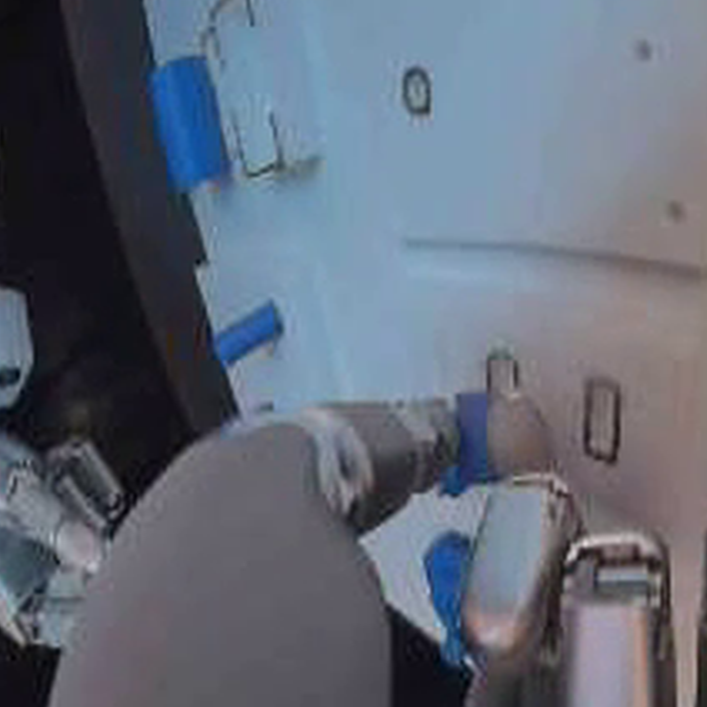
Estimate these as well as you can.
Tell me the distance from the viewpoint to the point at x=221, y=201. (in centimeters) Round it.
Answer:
It's about 30 cm away.
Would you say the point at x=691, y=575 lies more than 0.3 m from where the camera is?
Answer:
No
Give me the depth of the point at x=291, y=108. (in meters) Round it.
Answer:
Around 0.19 m.
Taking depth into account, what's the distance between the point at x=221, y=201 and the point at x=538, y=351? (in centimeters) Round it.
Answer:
23 cm
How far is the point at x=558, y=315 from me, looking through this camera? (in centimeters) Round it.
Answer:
It's 13 cm away.
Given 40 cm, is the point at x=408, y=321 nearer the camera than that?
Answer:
Yes
